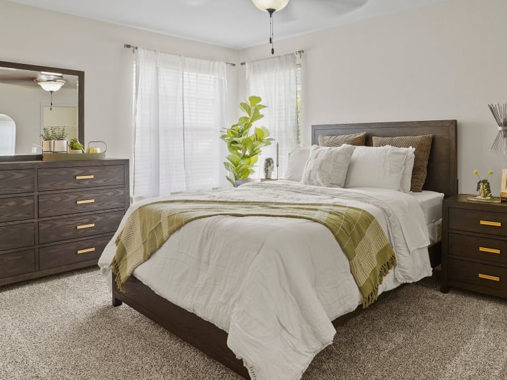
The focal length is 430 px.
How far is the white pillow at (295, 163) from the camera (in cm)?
408.2
